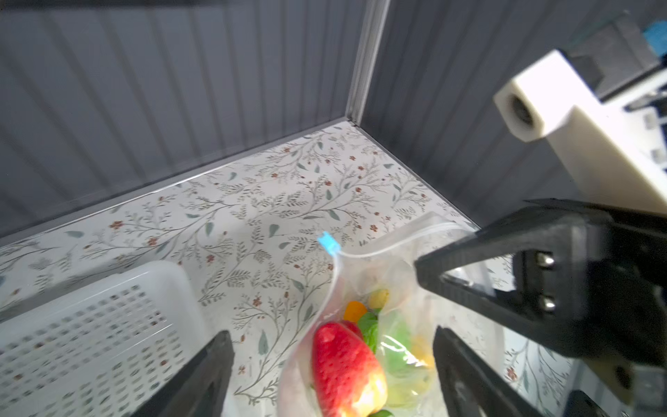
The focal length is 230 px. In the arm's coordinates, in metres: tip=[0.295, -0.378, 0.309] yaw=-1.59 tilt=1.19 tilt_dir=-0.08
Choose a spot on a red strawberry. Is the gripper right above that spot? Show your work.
Red strawberry: at (348, 375)
Where the gripper would land: (310, 383)
Gap right in the picture ≈ 0.027 m
Gap up in the picture ≈ 0.004 m
Picture right, in the arm's axes = (cos(yaw), sin(yaw)) = (cos(-1.59), sin(-1.59)) = (-0.019, -1.000)
Picture up, in the arm's axes = (-sin(yaw), cos(yaw)) = (1.000, -0.019)
Move = gap right × picture right + gap up × picture up = 0.027 × (-0.019, -1.000) + 0.004 × (1.000, -0.019) = (0.003, -0.027) m
New position = tip + move = (0.295, -0.378) + (0.003, -0.027) = (0.298, -0.405) m
Length of the move = √(0.003² + (-0.027)²) = 0.027 m
Lined up (within 0.02 m)? 0.027 ≥ 0.02, so no
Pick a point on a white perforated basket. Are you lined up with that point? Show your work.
White perforated basket: at (91, 351)
Where the gripper would land: (310, 383)
Gap right in the picture ≈ -0.265 m
Gap up in the picture ≈ 0.047 m
Picture right, in the arm's axes = (cos(yaw), sin(yaw)) = (cos(-1.59), sin(-1.59)) = (-0.019, -1.000)
Picture up, in the arm's axes = (-sin(yaw), cos(yaw)) = (1.000, -0.019)
Move = gap right × picture right + gap up × picture up = -0.265 × (-0.019, -1.000) + 0.047 × (1.000, -0.019) = (0.052, 0.264) m
New position = tip + move = (0.295, -0.378) + (0.052, 0.264) = (0.347, -0.114) m
Length of the move = √(0.052² + 0.264²) = 0.269 m
Lined up (within 0.02 m)? 0.269 ≥ 0.02, so no
